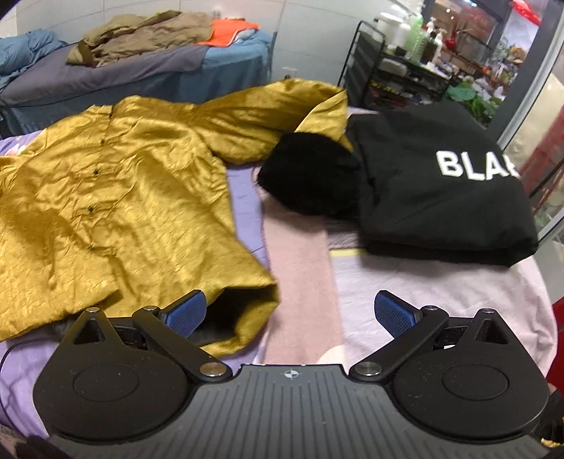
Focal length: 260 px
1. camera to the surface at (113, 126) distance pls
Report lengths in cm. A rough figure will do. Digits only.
41
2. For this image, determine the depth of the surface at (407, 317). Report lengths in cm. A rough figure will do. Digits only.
9
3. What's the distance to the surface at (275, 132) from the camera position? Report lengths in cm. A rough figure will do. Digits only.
41
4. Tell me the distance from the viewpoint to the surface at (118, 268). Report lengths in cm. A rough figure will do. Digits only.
27
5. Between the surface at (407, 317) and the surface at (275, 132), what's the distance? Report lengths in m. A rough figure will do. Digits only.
0.38
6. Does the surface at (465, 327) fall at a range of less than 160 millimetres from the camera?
Yes.
